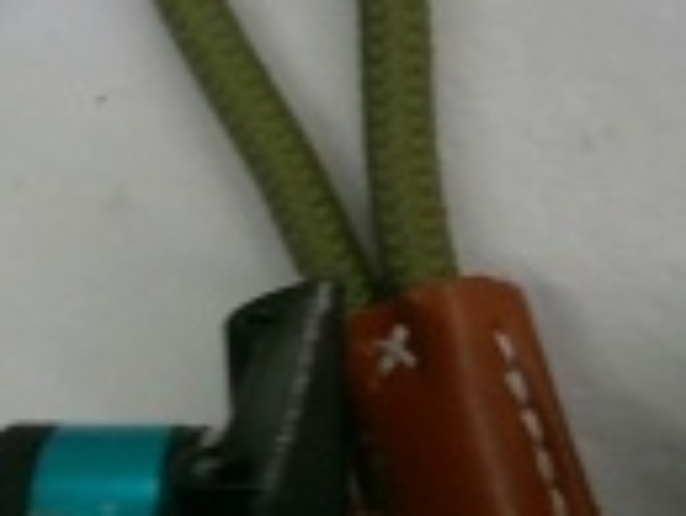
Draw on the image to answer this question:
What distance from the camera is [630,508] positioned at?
0.361ft

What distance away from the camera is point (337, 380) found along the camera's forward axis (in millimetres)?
94

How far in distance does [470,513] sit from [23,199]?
63 mm

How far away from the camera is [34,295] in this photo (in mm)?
130

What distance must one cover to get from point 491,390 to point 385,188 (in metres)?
0.024

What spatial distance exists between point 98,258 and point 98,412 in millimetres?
17

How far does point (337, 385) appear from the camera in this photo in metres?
0.094

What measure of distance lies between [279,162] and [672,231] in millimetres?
40

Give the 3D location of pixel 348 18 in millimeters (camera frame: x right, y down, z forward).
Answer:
(1, -26, 127)

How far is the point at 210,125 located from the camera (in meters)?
0.128

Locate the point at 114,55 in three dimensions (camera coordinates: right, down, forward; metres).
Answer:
(-0.025, -0.022, 0.133)

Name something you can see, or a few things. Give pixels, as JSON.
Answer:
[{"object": "olive cord keychain", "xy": [295, 39]}]

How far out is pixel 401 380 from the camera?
101 millimetres

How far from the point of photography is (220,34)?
122mm

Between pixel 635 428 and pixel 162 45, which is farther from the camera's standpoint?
pixel 162 45

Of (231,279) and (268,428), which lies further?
(231,279)

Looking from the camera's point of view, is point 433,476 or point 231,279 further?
point 231,279

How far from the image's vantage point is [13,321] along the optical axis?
0.427 feet
